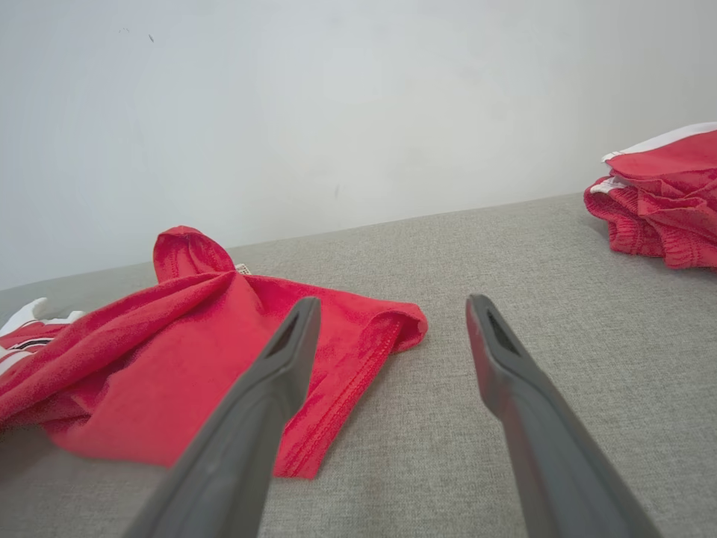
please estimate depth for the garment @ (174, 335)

I'd estimate 20.8 cm.

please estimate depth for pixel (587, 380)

I'd estimate 17.4 cm.

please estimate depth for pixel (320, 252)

I'd estimate 36.6 cm.

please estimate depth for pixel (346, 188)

I'd estimate 55.3 cm.

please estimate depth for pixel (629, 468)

I'd estimate 13.7 cm.

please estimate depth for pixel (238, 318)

I'd estimate 21.7 cm.

